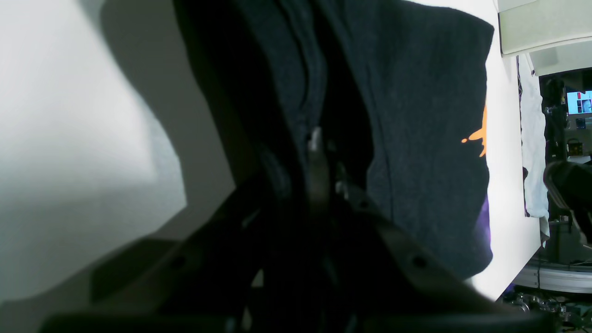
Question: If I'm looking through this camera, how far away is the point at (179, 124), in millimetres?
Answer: 97 mm.

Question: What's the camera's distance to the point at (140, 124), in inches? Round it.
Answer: Looks like 3 in.

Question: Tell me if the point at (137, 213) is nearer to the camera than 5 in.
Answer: Yes

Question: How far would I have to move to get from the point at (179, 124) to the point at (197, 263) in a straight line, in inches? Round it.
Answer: Around 2 in.

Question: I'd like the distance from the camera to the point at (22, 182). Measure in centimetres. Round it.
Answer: 7 cm from the camera.

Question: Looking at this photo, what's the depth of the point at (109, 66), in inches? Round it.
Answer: It's 3 in away.

